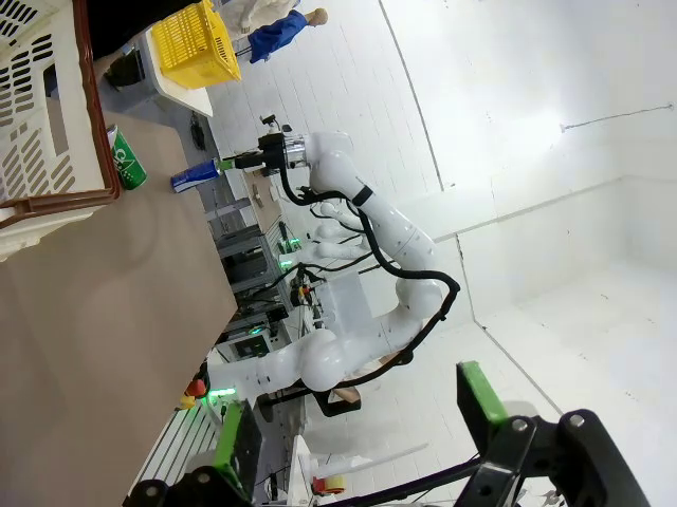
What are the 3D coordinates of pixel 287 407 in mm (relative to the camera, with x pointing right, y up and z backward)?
(-423, -1373, -3427)

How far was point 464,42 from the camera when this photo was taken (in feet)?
10.752

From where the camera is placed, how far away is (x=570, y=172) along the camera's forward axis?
360.3 centimetres

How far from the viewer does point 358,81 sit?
3458mm

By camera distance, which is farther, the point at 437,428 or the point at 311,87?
the point at 311,87

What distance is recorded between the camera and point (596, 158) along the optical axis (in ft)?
11.582

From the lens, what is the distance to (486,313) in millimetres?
4123

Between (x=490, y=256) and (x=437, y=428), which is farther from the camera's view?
(x=490, y=256)

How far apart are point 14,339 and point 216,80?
1081mm

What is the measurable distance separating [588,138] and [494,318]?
233.7 centimetres

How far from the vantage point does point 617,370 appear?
2.499 meters

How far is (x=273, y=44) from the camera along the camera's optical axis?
2.380 metres

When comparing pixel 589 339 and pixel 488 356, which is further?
pixel 488 356

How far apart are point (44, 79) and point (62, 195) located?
19.9 centimetres

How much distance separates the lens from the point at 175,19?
0.955 meters

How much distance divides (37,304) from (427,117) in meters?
3.724

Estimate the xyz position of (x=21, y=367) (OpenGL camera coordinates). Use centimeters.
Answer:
(-36.0, -12.2, -32.8)

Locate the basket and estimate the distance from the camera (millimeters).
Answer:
(48, 127), 297 millimeters
